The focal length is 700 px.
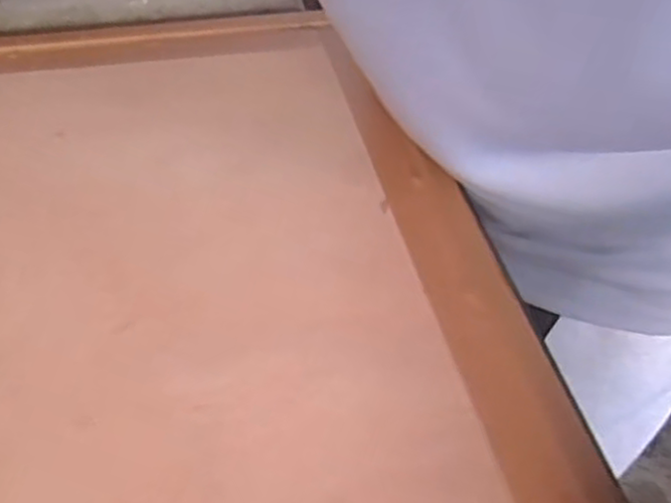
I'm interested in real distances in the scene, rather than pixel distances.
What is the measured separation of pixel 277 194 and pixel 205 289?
9.1cm

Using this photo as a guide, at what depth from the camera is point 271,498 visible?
12.95 inches

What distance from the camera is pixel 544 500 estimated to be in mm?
351

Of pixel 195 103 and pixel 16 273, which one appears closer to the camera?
pixel 16 273

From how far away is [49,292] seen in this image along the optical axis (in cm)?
37.6

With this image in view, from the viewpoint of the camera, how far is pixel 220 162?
458mm

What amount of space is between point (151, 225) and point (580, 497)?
10.46 inches

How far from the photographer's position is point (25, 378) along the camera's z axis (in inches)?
13.47

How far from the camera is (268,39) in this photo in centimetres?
58.2

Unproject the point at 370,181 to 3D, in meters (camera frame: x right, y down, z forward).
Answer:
(0.019, -0.046, 0.482)

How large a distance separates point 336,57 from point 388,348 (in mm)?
267

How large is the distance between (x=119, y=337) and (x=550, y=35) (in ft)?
0.810

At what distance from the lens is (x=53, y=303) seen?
370mm

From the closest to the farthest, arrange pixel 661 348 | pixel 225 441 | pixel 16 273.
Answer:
pixel 225 441 < pixel 16 273 < pixel 661 348

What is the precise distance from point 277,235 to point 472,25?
206mm

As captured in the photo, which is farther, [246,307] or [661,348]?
[661,348]

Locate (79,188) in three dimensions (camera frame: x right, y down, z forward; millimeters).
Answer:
(-164, -41, 426)

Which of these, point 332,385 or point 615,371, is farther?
point 615,371

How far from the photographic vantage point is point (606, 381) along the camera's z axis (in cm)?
57.9

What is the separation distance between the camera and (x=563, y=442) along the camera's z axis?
1.225 ft

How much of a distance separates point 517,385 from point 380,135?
21.0cm

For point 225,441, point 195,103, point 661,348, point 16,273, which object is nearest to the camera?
point 225,441

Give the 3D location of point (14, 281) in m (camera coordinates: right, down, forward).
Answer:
(-0.185, 0.017, 0.377)
